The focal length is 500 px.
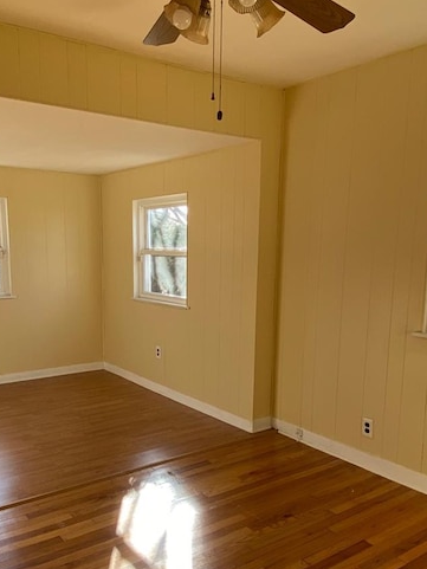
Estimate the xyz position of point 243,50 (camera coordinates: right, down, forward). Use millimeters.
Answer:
(163, -1334, 3060)

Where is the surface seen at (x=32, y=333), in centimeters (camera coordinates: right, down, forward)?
(-203, 55, 552)

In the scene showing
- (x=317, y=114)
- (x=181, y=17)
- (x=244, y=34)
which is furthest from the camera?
(x=317, y=114)

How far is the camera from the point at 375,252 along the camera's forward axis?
3302 millimetres

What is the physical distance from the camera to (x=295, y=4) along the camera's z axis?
1859mm

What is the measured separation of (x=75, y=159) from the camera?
15.6 ft

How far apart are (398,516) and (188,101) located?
282 cm

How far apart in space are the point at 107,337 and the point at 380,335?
361 centimetres

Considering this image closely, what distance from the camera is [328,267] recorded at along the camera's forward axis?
3601 mm

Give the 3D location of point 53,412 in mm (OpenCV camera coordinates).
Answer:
(-1443, 1158, 4393)

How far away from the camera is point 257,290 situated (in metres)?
3.92

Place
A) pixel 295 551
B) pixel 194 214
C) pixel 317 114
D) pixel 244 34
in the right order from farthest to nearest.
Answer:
pixel 194 214, pixel 317 114, pixel 244 34, pixel 295 551

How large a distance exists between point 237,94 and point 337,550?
2.92 meters

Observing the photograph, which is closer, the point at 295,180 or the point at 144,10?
the point at 144,10

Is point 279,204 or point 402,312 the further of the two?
point 279,204

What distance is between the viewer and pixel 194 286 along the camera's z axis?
4581 mm

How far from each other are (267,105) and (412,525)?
2913 millimetres

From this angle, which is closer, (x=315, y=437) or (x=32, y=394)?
(x=315, y=437)

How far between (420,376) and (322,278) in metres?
0.96

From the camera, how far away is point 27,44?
9.12 ft

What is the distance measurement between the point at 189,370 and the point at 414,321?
221cm

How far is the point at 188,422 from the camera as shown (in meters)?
4.19

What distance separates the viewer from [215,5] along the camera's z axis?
2.47 meters
